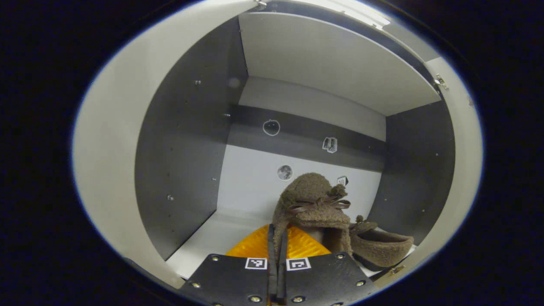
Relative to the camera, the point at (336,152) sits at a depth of 37.9 centimetres.
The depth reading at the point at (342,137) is 37.9 centimetres.
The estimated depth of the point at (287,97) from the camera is 36.7 centimetres.
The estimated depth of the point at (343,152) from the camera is 38.0 centimetres.
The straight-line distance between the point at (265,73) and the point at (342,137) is 31.7 centimetres.
